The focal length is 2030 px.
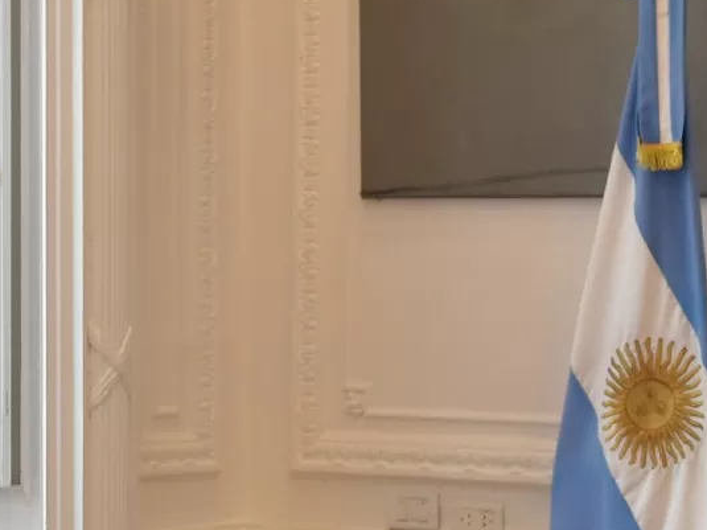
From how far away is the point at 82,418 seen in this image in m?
4.37

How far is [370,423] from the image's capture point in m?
4.79

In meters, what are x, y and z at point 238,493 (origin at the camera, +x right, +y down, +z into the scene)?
(-0.27, 0.55, 4.90)

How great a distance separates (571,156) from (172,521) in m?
1.26

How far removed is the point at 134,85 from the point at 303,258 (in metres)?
0.63

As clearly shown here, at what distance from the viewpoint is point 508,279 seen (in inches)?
181

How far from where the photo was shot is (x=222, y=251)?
4886mm

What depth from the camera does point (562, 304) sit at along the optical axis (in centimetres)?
453

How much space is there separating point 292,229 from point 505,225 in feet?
1.83

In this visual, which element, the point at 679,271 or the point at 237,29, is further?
the point at 237,29

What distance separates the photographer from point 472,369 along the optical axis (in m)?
4.64

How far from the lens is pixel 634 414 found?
4.14m

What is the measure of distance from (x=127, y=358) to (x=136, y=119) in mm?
527

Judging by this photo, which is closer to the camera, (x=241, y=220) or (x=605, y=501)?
(x=605, y=501)

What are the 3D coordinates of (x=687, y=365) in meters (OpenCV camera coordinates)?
(0.68, 0.20, 4.08)

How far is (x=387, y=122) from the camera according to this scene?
4.73 metres

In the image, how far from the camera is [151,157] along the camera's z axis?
4.74 m

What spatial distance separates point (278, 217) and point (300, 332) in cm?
28

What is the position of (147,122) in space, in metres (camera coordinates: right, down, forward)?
(-0.46, -0.32, 4.66)

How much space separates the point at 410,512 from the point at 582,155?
0.92m
